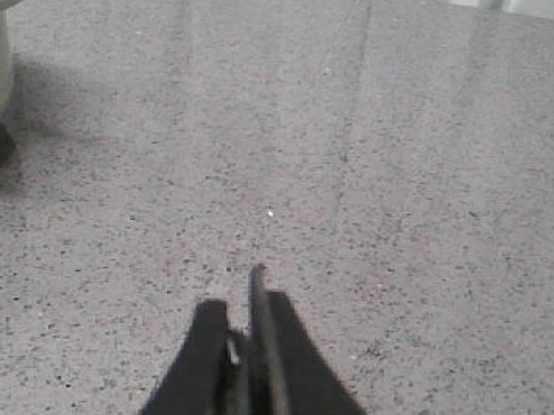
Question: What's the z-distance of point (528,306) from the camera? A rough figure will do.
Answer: Roughly 15 in from the viewpoint.

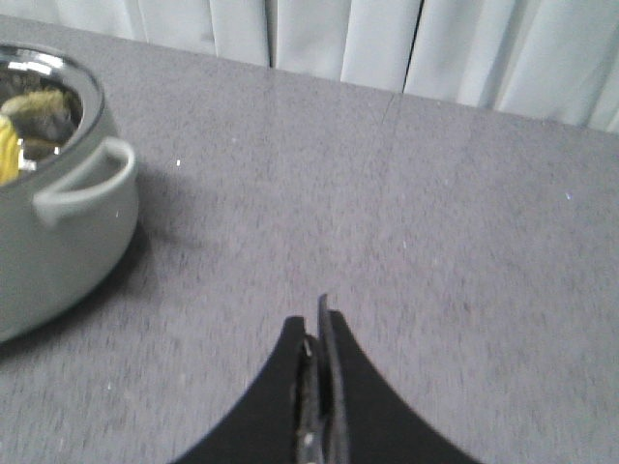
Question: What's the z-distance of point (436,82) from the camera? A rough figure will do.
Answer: Roughly 26 in from the viewpoint.

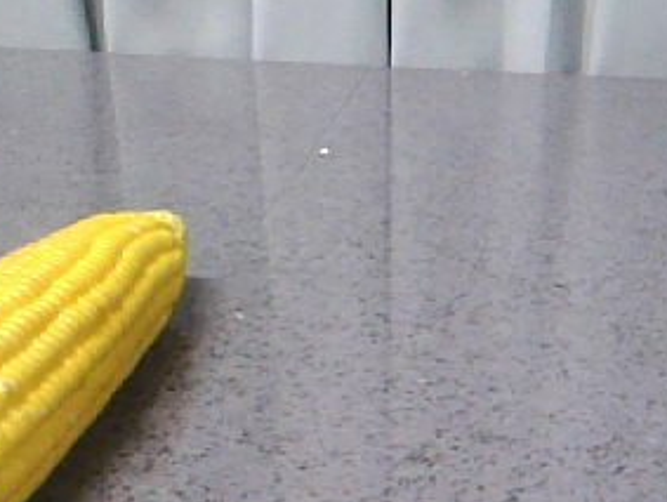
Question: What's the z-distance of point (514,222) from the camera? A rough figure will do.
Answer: Roughly 19 in from the viewpoint.

